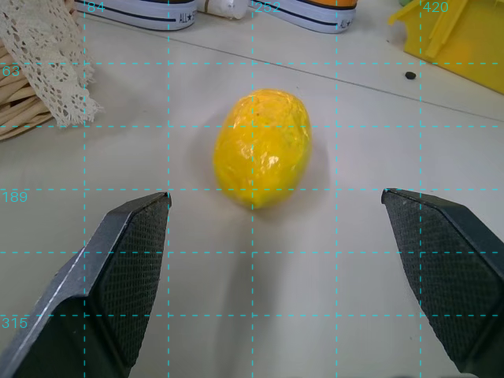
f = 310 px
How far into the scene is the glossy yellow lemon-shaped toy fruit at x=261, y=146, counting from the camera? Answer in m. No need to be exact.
0.14
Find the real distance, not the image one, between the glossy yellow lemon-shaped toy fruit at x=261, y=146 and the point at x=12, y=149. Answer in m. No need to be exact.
0.14
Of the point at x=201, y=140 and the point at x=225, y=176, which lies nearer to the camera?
point at x=225, y=176
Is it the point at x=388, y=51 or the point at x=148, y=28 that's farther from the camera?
point at x=388, y=51
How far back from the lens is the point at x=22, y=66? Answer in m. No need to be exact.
0.16
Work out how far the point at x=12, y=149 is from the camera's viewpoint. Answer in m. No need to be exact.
0.18
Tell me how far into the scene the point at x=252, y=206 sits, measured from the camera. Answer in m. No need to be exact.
0.15
